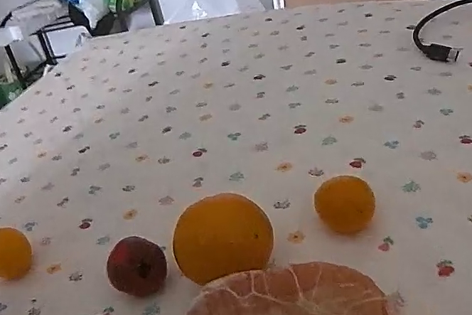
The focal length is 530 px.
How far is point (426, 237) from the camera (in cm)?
21.2
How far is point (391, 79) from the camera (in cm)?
31.8
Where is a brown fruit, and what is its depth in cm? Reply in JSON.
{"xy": [136, 263], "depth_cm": 20.7}
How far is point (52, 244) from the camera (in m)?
0.254
